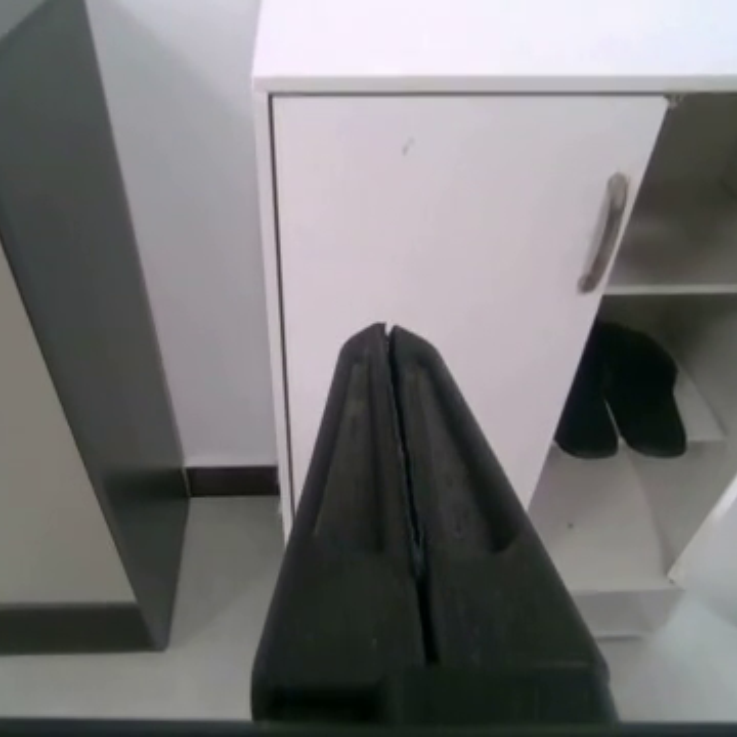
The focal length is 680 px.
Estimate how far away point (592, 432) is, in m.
0.751
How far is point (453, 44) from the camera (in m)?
0.439
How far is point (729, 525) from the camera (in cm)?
75.5
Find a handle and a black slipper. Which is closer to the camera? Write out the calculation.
Handle: at (615, 193), depth ≈ 45.2 cm
Black slipper: at (637, 361), depth ≈ 80.7 cm
Compare the depths: 45.2 < 80.7
Closer: handle
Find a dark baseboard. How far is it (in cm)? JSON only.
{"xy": [215, 480], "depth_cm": 111.5}
